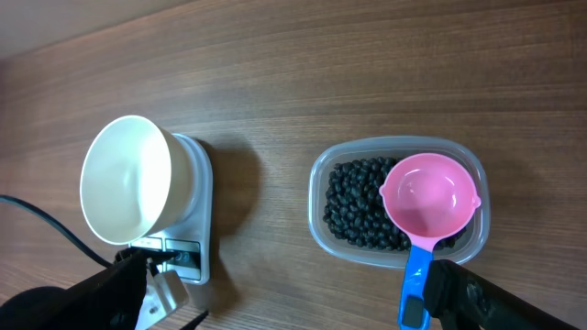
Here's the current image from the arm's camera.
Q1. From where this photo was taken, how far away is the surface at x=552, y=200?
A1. Maybe 288 mm.

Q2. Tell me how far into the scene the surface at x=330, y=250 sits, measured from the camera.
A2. Roughly 292 mm.

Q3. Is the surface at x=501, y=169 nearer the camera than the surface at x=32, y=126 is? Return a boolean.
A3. true

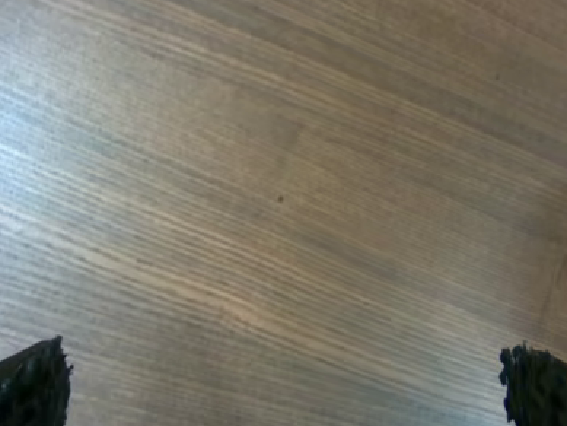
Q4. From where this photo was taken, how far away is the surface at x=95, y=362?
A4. Maybe 199 mm.

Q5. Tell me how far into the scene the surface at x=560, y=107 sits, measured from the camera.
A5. Roughly 261 mm.

